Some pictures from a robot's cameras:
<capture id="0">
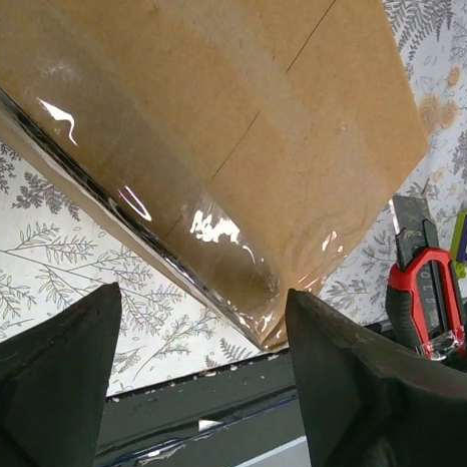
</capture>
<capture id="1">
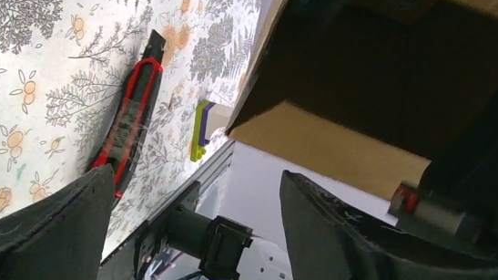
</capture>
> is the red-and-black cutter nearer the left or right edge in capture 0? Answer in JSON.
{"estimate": "right"}
